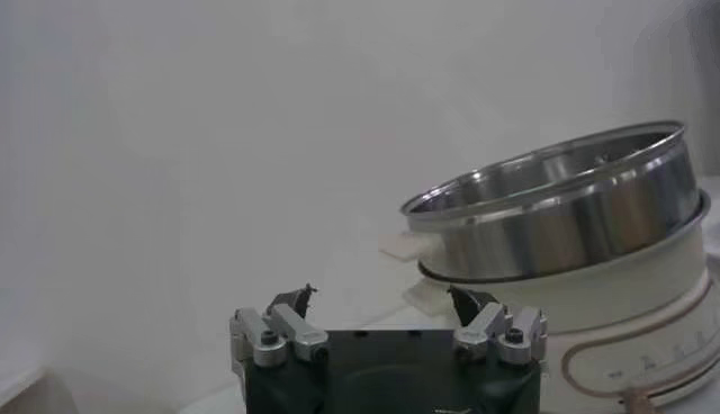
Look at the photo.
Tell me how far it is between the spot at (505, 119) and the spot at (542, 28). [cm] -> about 20.7 cm
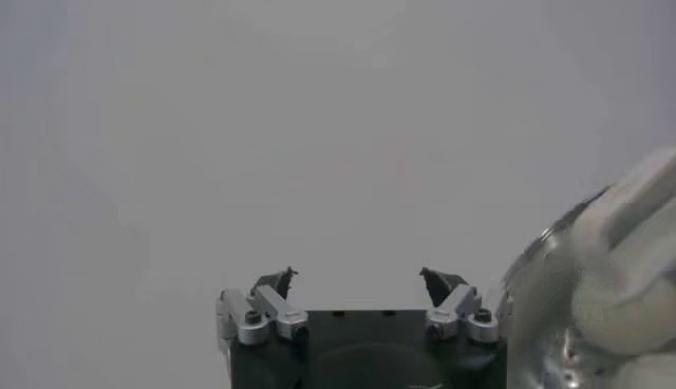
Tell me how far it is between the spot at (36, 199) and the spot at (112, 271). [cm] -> about 11.8 cm
